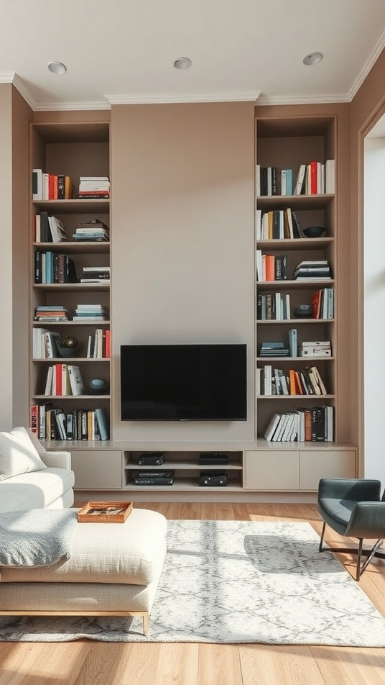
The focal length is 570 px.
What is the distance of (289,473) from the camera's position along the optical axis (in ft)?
15.4

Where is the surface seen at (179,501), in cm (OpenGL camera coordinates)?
(-11, -134, -479)

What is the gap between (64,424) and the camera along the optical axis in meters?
5.04

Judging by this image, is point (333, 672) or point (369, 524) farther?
point (369, 524)

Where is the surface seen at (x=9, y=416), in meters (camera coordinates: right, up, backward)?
(-1.46, -0.59, -4.55)

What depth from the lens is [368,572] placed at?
10.4 feet

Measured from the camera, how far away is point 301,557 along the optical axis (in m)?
3.40

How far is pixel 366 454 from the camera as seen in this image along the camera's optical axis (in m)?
4.53

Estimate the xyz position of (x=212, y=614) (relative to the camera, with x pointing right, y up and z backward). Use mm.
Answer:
(91, -1249, -2627)

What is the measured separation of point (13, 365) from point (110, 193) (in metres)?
1.71

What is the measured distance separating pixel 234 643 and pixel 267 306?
3.13 m

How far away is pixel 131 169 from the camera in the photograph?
5.01 metres

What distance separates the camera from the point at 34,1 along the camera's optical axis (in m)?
3.62

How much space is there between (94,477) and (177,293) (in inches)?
67.1

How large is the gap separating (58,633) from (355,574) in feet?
5.38

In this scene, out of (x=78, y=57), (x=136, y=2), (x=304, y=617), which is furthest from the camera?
(x=78, y=57)

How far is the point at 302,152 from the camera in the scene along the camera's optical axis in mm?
5423

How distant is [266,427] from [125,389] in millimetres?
1382

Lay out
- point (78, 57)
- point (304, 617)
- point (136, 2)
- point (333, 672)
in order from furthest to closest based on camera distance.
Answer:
1. point (78, 57)
2. point (136, 2)
3. point (304, 617)
4. point (333, 672)

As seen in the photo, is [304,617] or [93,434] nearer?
[304,617]

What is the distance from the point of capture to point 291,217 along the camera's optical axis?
16.5 ft

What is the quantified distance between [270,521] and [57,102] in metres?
3.96

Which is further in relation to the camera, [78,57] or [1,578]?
[78,57]
